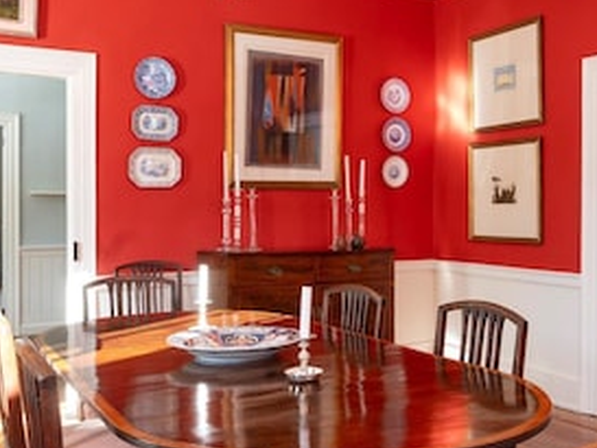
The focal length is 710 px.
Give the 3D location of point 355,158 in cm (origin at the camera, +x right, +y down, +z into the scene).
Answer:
(41, -47, 503)

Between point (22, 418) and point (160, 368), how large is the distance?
45 cm

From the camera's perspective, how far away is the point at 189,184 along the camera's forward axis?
452cm

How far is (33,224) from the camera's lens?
24.5 ft

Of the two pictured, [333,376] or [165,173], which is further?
[165,173]

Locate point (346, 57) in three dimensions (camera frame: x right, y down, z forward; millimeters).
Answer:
(350, -1170, 4976)

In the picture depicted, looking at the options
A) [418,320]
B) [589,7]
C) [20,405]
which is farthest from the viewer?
[418,320]

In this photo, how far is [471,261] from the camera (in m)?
4.99

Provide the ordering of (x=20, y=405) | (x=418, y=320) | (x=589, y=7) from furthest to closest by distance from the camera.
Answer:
1. (x=418, y=320)
2. (x=589, y=7)
3. (x=20, y=405)

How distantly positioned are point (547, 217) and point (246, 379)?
292 centimetres

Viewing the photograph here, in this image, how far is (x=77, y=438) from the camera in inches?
96.4

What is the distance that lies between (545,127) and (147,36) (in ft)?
8.24

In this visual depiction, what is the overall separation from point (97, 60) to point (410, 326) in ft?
9.13

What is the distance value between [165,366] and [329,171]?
2881 millimetres

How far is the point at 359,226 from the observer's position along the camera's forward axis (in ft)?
16.4

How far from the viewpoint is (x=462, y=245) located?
16.7 ft

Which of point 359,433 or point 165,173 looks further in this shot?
point 165,173

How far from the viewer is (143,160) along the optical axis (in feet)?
14.4

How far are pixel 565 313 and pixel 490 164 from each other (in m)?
1.13

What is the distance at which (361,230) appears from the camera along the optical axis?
5004 millimetres

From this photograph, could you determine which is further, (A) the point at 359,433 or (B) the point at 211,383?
(B) the point at 211,383

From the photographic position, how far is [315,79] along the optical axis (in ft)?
15.9

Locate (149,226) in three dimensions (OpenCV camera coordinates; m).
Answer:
(-0.88, 0.01, 4.41)
